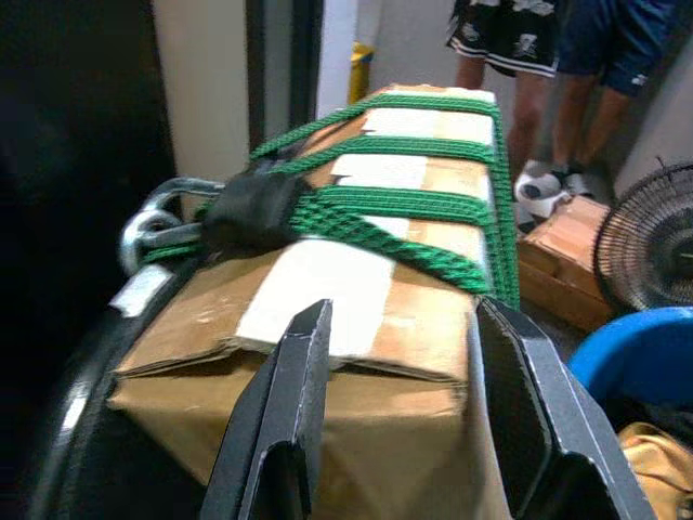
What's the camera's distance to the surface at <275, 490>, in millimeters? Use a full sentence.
From the viewpoint of this photo, the surface at <275, 490> is 69 mm away.

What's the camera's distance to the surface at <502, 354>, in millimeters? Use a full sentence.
From the viewpoint of this photo, the surface at <502, 354> is 90 mm away.

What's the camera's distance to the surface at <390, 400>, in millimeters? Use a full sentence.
From the viewpoint of this photo, the surface at <390, 400> is 112 mm away.

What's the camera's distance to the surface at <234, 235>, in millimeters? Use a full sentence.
From the viewpoint of this photo, the surface at <234, 235> is 167 mm away.

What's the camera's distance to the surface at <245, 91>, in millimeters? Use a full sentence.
From the viewpoint of this photo, the surface at <245, 91> is 831 mm away.

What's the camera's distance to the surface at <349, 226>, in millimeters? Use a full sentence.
From the viewpoint of this photo, the surface at <349, 226> is 153 mm away.

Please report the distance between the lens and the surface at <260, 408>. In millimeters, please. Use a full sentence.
The estimated depth of the surface at <260, 408> from the camera is 75 mm.

